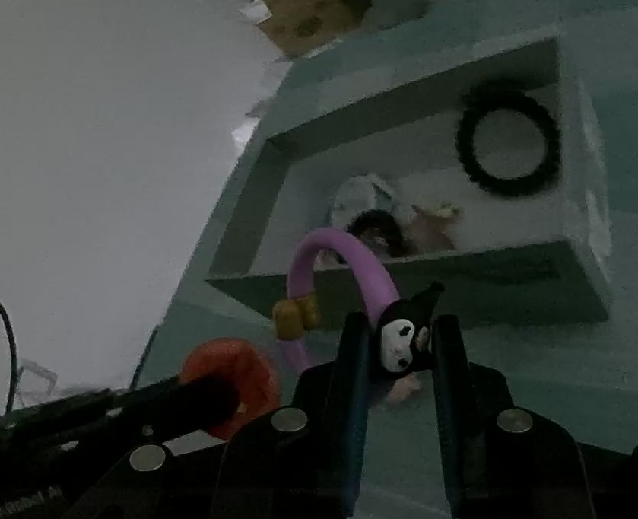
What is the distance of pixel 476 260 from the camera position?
135 mm

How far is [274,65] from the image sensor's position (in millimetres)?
1203

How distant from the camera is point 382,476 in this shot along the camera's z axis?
18.5cm

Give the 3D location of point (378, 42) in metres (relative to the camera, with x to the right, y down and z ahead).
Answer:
(0.046, -0.184, 0.368)

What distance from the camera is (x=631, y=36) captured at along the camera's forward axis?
0.191m

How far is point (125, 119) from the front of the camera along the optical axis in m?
1.015

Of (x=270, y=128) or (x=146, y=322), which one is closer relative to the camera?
(x=270, y=128)

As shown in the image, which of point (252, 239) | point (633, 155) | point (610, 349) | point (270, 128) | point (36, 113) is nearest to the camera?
point (610, 349)

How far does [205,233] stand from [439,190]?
0.229 meters

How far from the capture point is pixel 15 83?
32.40 inches

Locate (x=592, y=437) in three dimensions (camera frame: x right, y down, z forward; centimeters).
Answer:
(9.0, 6.5, 13.4)

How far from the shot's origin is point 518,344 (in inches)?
6.74

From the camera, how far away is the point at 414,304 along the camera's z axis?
114 mm

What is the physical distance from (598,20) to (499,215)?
0.472 ft

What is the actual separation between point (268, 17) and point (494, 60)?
3.585ft

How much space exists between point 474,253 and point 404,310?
0.106 feet

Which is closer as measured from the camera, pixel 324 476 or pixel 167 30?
pixel 324 476

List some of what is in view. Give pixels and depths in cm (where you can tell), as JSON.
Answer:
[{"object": "purple bracelet", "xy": [353, 257]}, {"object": "black-and-white character charm", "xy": [406, 337], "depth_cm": 11.0}]
